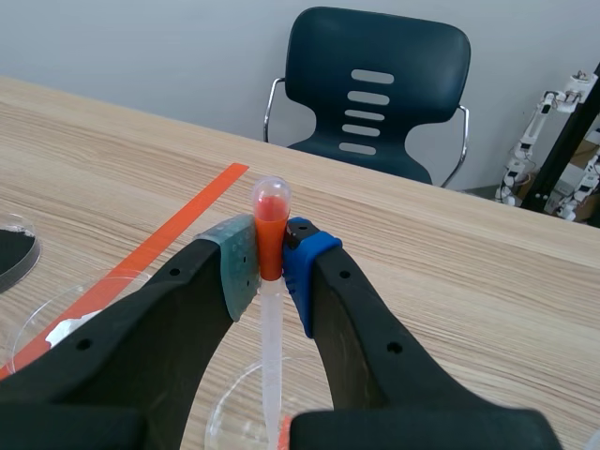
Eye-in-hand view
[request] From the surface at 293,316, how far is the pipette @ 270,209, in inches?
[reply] About 6.3in, straight-line.
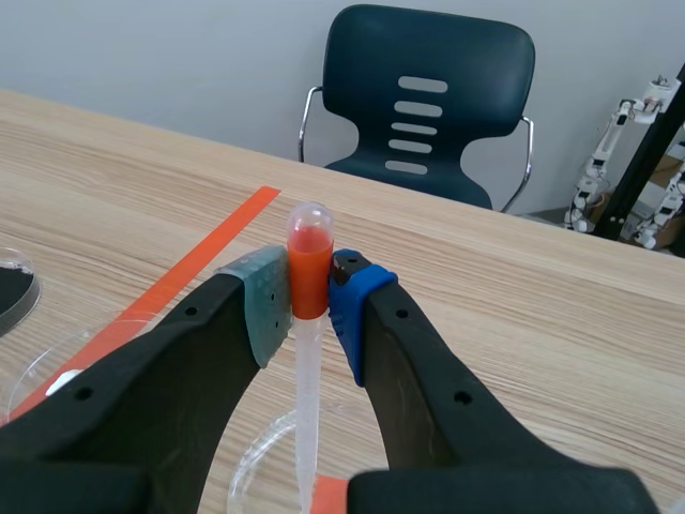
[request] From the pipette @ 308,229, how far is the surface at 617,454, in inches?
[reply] About 8.9in, straight-line.
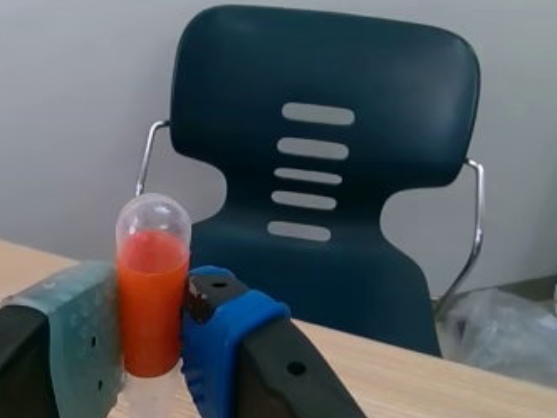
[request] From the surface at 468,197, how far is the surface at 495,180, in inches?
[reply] About 4.4in, straight-line.
